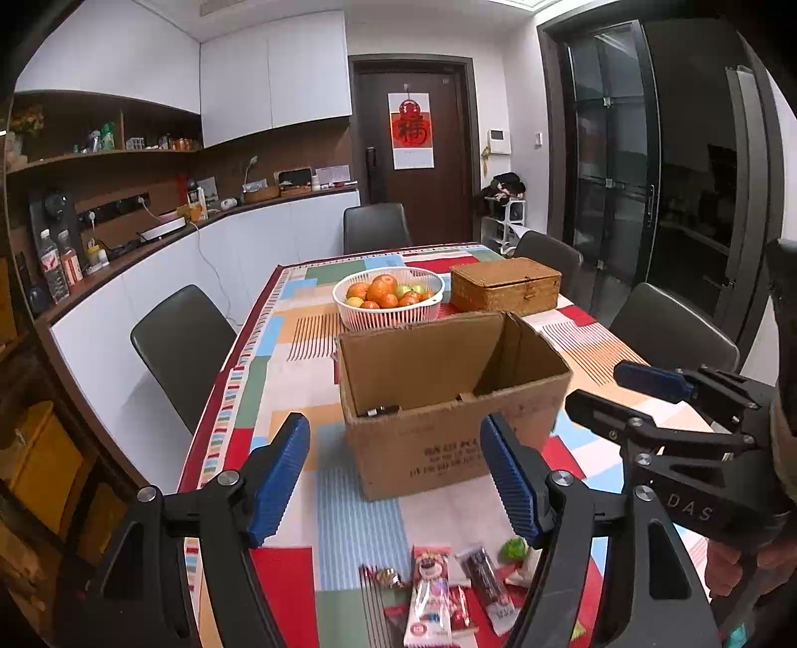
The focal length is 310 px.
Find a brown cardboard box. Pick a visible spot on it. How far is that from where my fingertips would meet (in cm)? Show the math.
Where the fingertips would meet: pixel (394, 418), depth: about 13.1 cm
Brown cardboard box: pixel (491, 361), depth: about 43.3 cm
Ahead = object depth - fingertip depth = 43.3 - 13.1 = 30.2 cm
Right of the fingertips: about 14.1 cm
Down from the fingertips: about -0.3 cm
Straight-line distance = sqrt(ahead^2 + right^2 + down^2) = sqrt(30.2^2 + 14.1^2 + (-0.3)^2) = 33.3 cm
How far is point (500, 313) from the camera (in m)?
0.39
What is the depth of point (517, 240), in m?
2.03
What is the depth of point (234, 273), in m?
1.78
